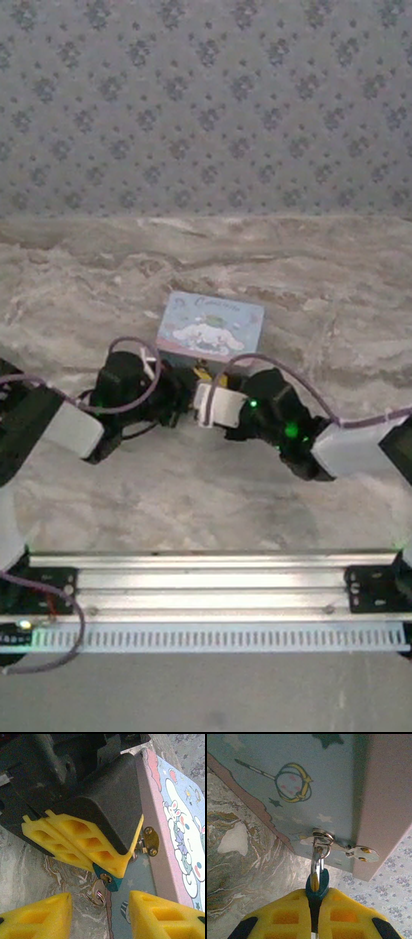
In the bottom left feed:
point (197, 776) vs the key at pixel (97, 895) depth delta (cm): 31.3
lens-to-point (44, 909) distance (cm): 7.2
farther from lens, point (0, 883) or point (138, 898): point (0, 883)
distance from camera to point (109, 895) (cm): 15.5
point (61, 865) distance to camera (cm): 14.2
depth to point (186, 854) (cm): 13.2
